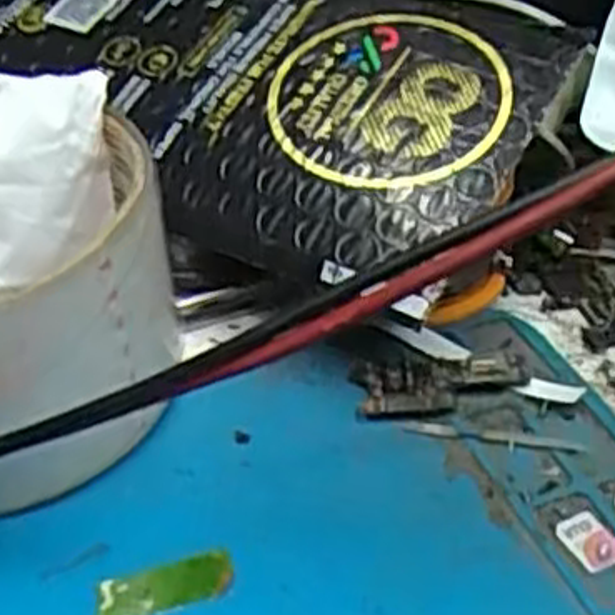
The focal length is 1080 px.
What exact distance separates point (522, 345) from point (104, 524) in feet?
0.337

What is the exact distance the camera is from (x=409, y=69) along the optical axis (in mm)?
249

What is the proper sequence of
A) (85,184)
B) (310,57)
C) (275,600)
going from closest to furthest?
(275,600) < (85,184) < (310,57)

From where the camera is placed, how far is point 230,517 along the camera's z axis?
0.212 meters

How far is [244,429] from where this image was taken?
229 mm

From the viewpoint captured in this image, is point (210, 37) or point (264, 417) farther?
point (210, 37)

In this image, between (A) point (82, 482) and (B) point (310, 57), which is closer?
(A) point (82, 482)

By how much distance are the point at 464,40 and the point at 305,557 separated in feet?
0.421

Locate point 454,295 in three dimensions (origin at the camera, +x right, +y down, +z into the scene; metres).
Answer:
(0.036, -0.003, 0.261)

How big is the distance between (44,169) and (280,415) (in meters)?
0.071

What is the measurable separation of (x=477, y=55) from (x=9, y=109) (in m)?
0.109

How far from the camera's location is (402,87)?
0.808 ft

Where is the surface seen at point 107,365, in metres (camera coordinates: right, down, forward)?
(-0.038, 0.011, 0.208)

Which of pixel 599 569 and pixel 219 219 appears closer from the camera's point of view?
pixel 599 569

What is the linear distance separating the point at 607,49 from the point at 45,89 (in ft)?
0.449

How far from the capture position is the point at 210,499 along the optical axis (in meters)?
0.216

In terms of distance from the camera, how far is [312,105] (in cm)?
25.1

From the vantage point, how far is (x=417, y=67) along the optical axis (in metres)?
0.248

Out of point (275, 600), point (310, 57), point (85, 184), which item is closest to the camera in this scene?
point (275, 600)

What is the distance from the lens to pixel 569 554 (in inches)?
7.96

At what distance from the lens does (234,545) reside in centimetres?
20.6

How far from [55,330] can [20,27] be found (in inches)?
5.26

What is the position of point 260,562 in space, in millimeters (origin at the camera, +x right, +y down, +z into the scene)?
(-8, 47, 202)
